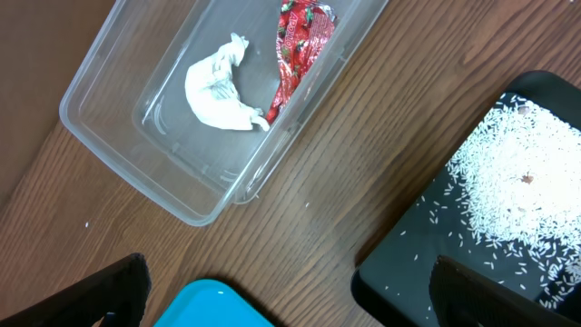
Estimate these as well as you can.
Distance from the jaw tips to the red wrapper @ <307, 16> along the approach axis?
Roughly 25.1cm.
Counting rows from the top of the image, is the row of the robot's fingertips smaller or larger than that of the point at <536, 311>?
The row number is smaller for the robot's fingertips.
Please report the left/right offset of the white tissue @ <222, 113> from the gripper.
From here, 7.0cm left.
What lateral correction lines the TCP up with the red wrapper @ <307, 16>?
Something like 1.7cm right.
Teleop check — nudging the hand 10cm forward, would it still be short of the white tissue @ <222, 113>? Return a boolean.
true
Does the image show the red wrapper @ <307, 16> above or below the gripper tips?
The red wrapper @ <307, 16> appears above the gripper tips in the image.
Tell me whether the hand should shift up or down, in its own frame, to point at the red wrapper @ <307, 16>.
Move up.
